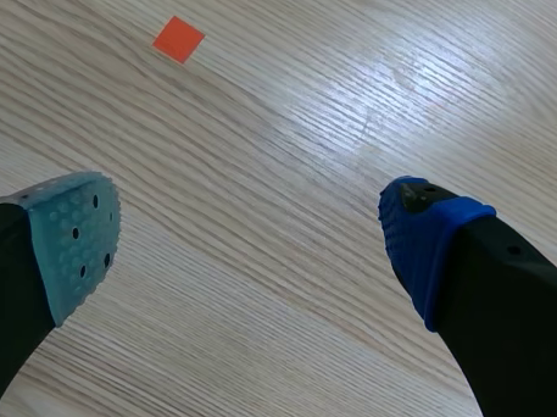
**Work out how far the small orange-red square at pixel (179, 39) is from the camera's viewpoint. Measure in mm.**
The depth is 252 mm.

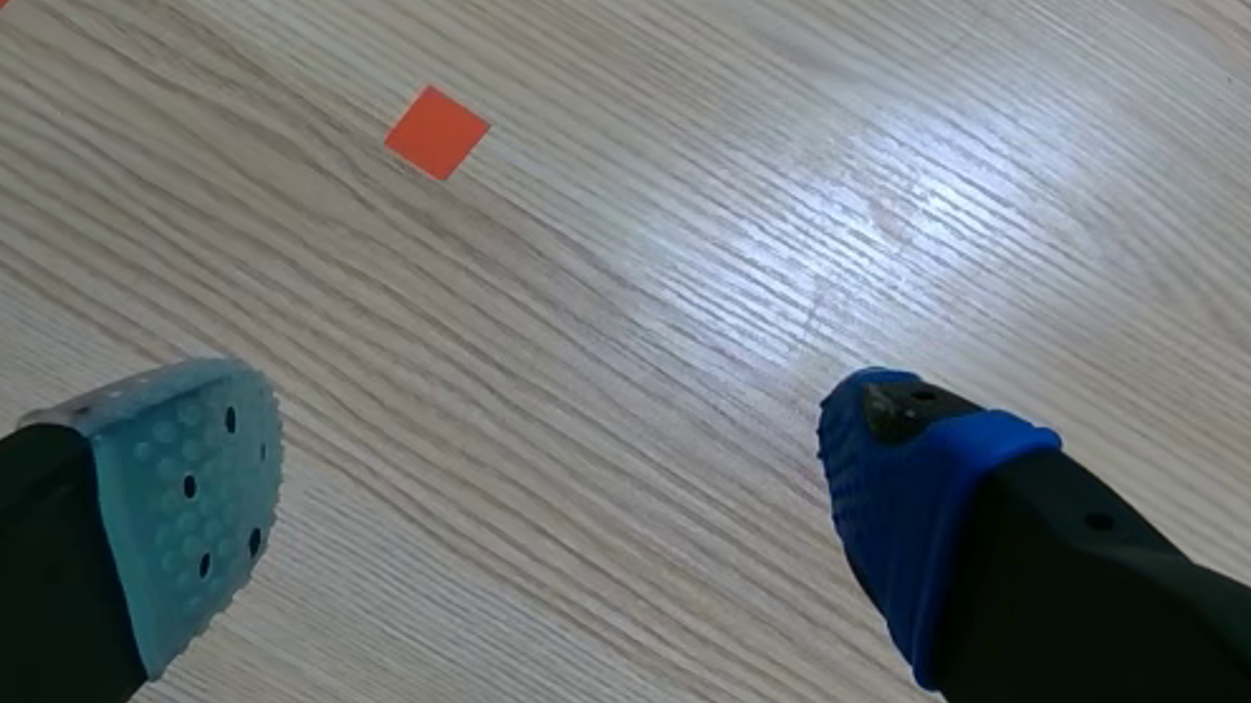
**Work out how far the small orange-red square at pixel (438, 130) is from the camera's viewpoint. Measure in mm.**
The depth is 259 mm.

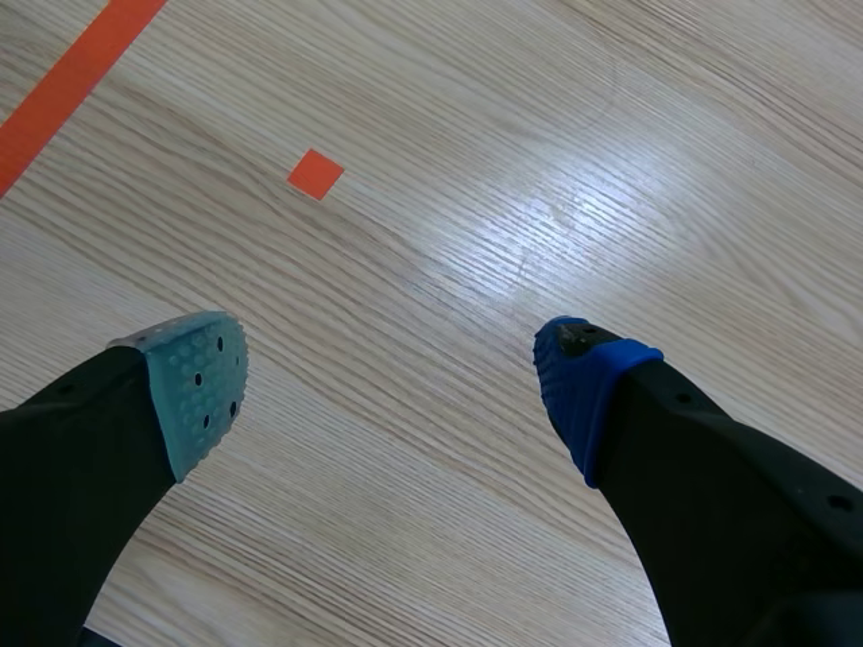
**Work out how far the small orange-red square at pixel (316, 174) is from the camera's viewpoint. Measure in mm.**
The depth is 254 mm.

